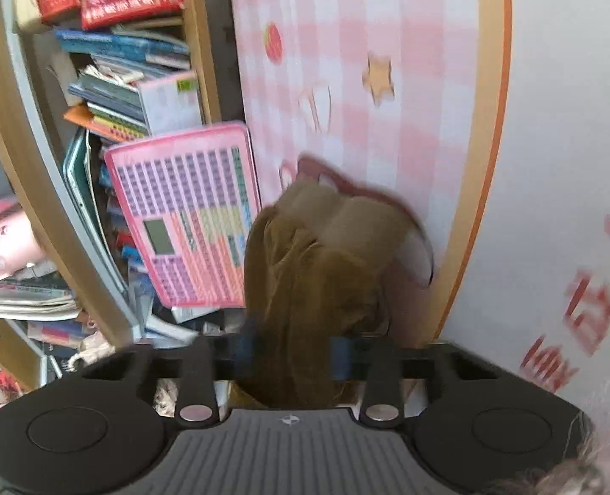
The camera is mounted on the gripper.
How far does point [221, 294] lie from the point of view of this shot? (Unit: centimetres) Approx. 53.6 centimetres
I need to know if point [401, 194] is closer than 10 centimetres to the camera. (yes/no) No
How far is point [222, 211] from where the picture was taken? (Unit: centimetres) Approx. 43.8 centimetres
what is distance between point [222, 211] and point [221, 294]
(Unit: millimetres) Approx. 168 millimetres
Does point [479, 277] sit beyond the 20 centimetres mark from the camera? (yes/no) No
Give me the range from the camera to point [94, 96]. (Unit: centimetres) Approx. 33.1 centimetres
